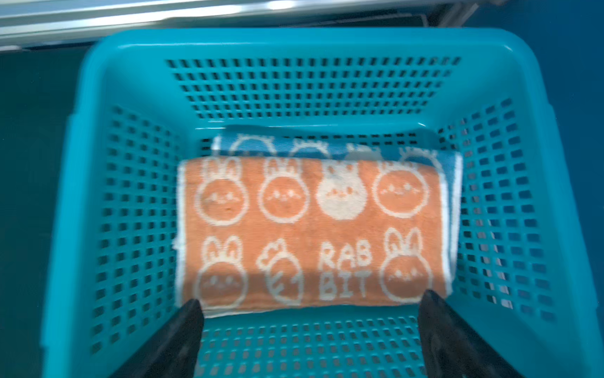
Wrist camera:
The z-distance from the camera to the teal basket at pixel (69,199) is fifteen centimetres.
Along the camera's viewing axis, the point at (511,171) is nineteen centimetres out.
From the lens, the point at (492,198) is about twenty-two centimetres away.
